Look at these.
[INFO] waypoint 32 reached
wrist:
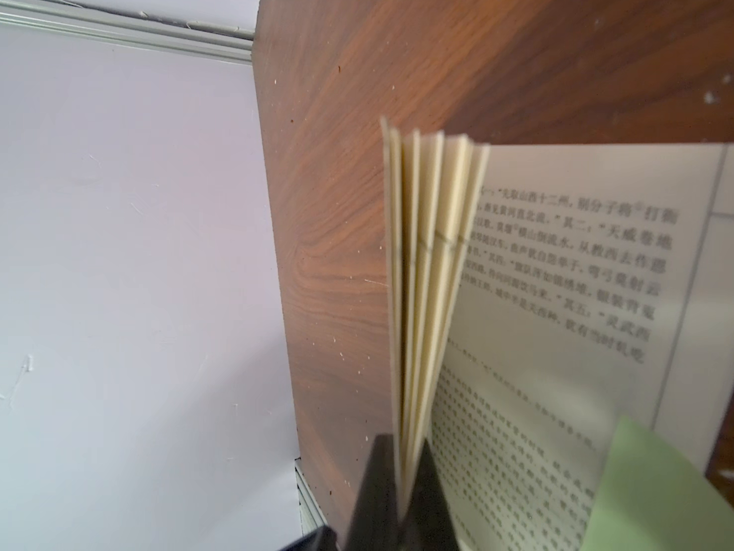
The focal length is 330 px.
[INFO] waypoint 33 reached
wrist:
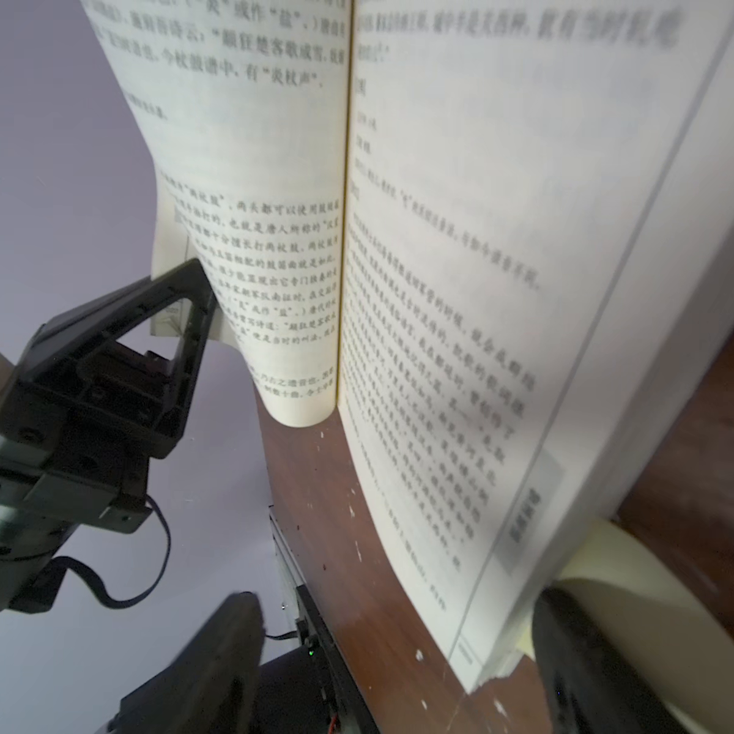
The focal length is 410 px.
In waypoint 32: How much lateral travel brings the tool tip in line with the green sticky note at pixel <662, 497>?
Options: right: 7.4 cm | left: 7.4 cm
right: 7.4 cm
